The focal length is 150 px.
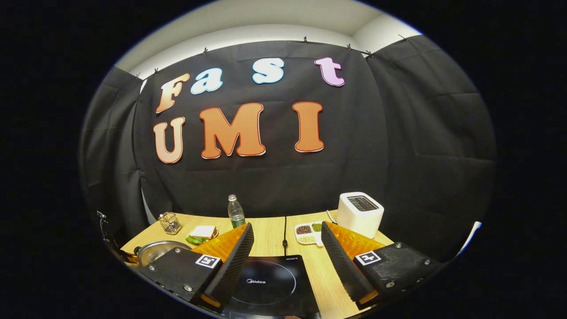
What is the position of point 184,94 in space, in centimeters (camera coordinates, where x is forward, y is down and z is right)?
(63.7, -50.5, -64.4)

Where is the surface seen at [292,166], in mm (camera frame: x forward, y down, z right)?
(745, 21, 43)

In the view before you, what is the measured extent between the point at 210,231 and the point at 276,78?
97.8 cm

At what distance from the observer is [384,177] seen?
78.5 cm

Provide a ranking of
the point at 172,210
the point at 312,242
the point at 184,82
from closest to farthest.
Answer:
the point at 312,242, the point at 184,82, the point at 172,210

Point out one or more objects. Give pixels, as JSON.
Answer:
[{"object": "induction cooktop", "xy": [270, 283]}]

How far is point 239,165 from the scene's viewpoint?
2.380ft

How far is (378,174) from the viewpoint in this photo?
77.9 cm

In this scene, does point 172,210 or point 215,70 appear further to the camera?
point 172,210

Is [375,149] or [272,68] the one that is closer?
[272,68]

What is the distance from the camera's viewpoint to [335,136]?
74.3 cm

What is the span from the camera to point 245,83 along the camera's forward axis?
668 mm

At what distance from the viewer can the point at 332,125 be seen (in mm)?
736

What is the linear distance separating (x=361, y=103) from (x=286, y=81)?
49.4 cm

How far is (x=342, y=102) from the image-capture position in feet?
2.38

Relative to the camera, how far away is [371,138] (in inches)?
29.73

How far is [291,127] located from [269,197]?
441 mm

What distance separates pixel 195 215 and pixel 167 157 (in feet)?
1.53
